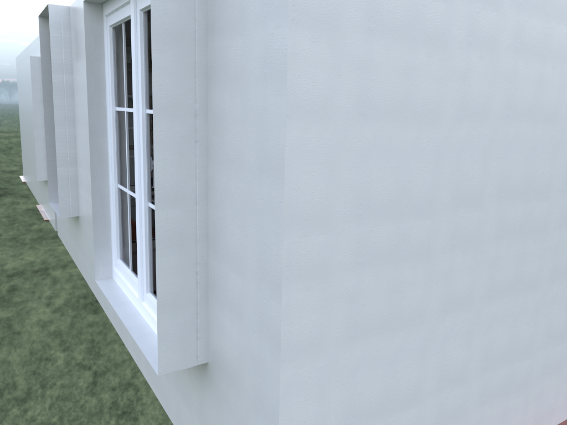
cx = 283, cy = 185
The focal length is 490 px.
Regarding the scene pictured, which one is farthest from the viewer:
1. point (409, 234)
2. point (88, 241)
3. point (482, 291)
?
point (88, 241)

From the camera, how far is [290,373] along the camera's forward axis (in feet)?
6.33

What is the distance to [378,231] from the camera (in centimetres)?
207

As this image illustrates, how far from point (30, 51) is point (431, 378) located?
9132 millimetres

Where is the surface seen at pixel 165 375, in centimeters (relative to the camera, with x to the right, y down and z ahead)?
(-77, 124, 319)

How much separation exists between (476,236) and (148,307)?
192cm

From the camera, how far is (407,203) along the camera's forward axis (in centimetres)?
213

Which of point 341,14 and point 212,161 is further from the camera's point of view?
point 212,161

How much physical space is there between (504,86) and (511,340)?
1.41 m

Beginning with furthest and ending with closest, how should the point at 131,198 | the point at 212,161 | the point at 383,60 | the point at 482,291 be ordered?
1. the point at 131,198
2. the point at 482,291
3. the point at 212,161
4. the point at 383,60

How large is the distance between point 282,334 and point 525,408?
195cm

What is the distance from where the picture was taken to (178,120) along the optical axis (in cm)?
226

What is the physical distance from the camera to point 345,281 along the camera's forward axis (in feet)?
6.59

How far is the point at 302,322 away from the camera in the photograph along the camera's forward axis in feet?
6.30

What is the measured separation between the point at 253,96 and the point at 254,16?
0.30 meters

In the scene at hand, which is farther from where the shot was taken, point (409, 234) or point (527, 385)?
point (527, 385)

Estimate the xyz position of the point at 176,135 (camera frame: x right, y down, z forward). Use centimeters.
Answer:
(-49, -23, 226)

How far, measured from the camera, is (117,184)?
3.54 meters

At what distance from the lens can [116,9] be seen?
311 cm

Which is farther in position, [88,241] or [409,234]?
[88,241]

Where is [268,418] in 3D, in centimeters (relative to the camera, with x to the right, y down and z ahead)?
(-6, 96, 201)

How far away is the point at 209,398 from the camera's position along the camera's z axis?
2.55 m

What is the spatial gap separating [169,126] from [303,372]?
1214 millimetres
